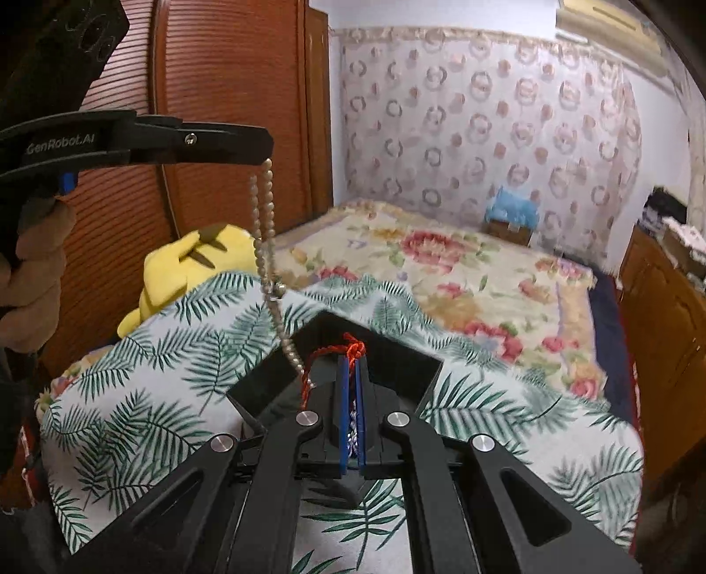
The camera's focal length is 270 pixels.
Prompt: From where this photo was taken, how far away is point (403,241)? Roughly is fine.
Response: Around 114 cm.

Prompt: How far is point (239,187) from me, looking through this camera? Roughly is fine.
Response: Around 96 cm.

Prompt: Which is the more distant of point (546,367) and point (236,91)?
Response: Point (236,91).

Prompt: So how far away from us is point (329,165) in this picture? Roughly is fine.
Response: Around 208 cm.

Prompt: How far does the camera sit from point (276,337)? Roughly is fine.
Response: Around 32 cm.

